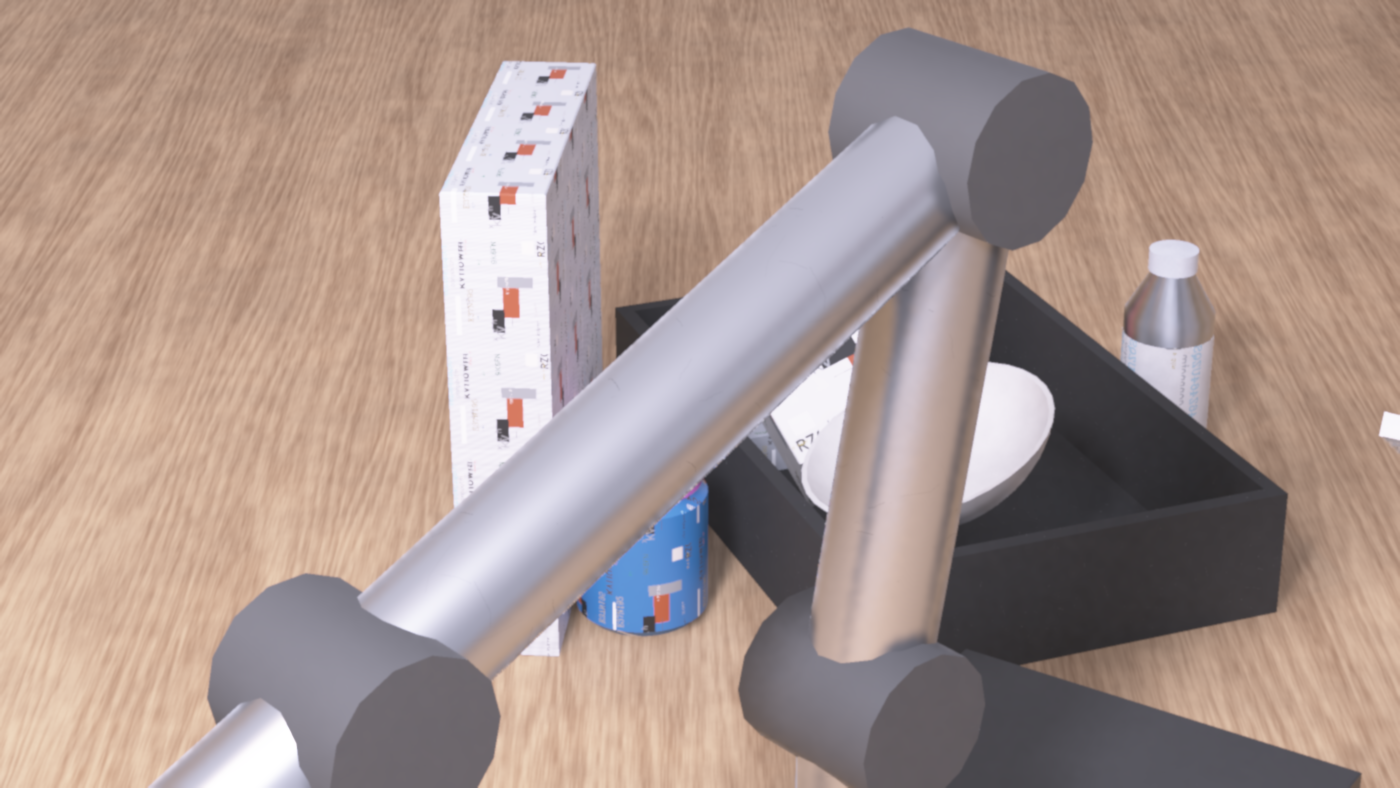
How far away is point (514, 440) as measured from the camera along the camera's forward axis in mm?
1453

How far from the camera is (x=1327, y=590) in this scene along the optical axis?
5.157ft

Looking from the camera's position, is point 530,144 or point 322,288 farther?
point 322,288

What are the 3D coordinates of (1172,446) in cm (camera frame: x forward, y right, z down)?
(161.4, 27.7, 3.1)

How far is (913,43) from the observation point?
106.6cm

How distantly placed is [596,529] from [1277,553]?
2.216 ft

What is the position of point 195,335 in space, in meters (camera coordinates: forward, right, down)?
(1.904, -0.349, -0.040)

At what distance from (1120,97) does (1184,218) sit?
282 mm

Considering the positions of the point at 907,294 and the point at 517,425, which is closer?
the point at 907,294

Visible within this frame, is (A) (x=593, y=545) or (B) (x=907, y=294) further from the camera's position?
(B) (x=907, y=294)

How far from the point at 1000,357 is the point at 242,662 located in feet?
3.15

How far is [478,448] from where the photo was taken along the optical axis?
145.7cm

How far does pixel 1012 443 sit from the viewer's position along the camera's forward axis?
5.126 ft

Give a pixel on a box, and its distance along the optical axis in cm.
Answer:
(522,270), 141.2 cm

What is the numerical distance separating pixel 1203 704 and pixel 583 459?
1.973 feet

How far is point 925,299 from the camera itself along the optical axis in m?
1.06

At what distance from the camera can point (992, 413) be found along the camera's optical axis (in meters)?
1.58

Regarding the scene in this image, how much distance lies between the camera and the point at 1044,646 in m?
1.50
